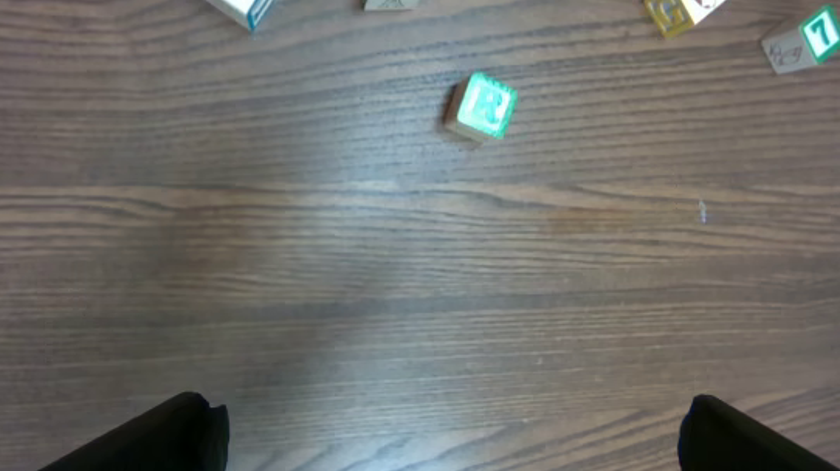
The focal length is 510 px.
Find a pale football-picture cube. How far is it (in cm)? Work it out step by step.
Position in the image: (484, 99)
Endpoints: (453, 97), (508, 119)
Size in pixels = sqrt((508 - 453)^2 + (119 - 97)^2) = 59 px
Actual size ≈ 3.4 cm
Depth = focal length * actual size / size in pixels = 510 * 3.4 / 59 = 29.4 cm
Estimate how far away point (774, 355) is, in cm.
39.2
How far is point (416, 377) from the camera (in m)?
0.324
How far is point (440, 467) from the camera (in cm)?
33.4
